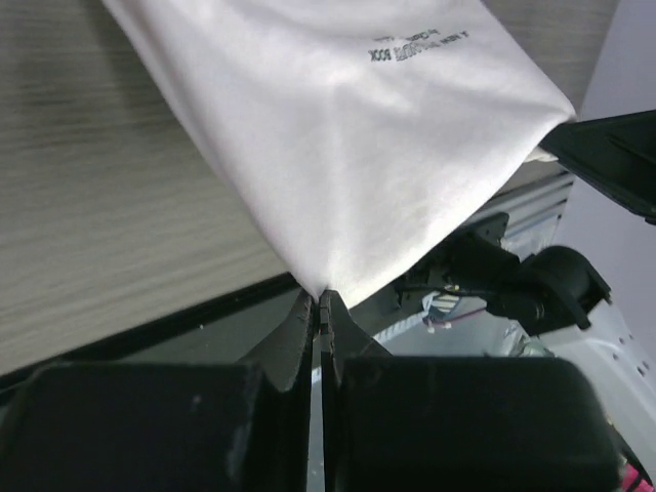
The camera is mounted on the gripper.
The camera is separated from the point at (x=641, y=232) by 60 cm.
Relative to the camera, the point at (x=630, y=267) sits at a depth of 62 cm.
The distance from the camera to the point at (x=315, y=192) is 17 cm.
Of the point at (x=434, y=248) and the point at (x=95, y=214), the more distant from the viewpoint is the point at (x=434, y=248).
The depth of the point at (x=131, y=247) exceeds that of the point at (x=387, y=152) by 4 cm.
